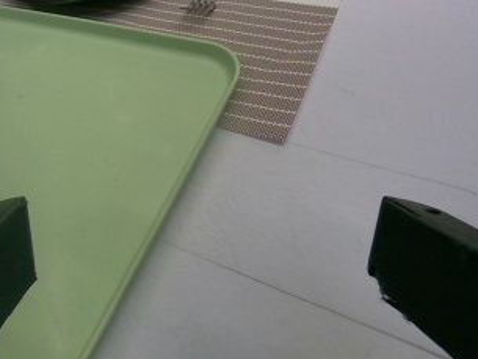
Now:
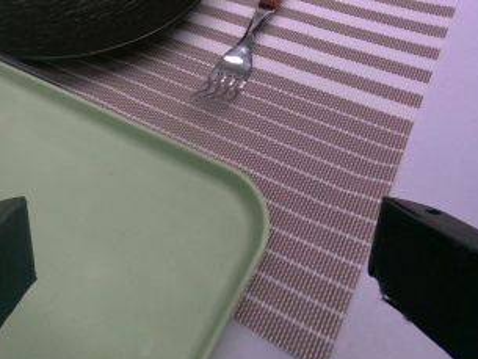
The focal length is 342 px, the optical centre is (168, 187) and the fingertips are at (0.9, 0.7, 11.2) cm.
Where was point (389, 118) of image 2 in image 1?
[320, 8]
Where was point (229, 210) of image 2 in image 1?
[213, 71]
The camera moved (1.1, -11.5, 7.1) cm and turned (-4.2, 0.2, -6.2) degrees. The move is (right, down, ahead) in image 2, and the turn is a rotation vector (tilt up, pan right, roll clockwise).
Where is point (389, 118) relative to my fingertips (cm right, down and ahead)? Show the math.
Match in image 1: (320, 8)
Lens distortion: small
Corrected for the turn = (320, 8) rotated by (4.2, -0.2, 6.2) degrees = (345, -6)
Shift in y = -6 - 118 = -124 px
Pixels from centre = -6 - 187 = -193 px
Depth = (focal length * move down - pixels from centre * move ahead) / shift = (342 * (-11.5) - (-193) * 7.1) / (-124) = (-3933 - (-1370.3)) / (-124) = -2562.7 / (-124) = 20.7 cm
Right of the camera = (x - centre x) * depth / focal length = (389 - 168) * 20.7 / 342 = 13.4 cm
Down from the camera = (y - centre y) * depth / focal length = (118 - 187) * 20.7 / 342 = -4.2 cm
From the fingertips = (right, down, depth) - fingertips = (13.4, -4.2, 20.7) - (0.9, 0.7, 11.2) = (12.5, -4.9, 9.5) cm
Between the fingers? no
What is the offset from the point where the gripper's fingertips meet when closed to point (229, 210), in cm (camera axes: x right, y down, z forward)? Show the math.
Match in image 1: (213, 71)
Lens distortion: small
Corrected for the turn = (213, 71) rotated by (4.2, -0.2, 6.2) degrees = (227, 48)
Shift in y = 48 - 210 = -162 px
Pixels from centre = 48 - 187 = -139 px
Depth = (focal length * move down - pixels from centre * move ahead) / shift = (342 * (-11.5) - (-139) * 7.1) / (-162) = (-3933 - (-986.9)) / (-162) = -2946.1 / (-162) = 18.2 cm
Right of the camera = (x - centre x) * depth / focal length = (229 - 168) * 18.2 / 342 = 3.2 cm
Down from the camera = (y - centre y) * depth / focal length = (210 - 187) * 18.2 / 342 = 1.2 cm
From the fingertips = (right, down, depth) - fingertips = (3.2, 1.2, 18.2) - (0.9, 0.7, 11.2) = (2.3, 0.5, 7.0) cm
Between the fingers? no
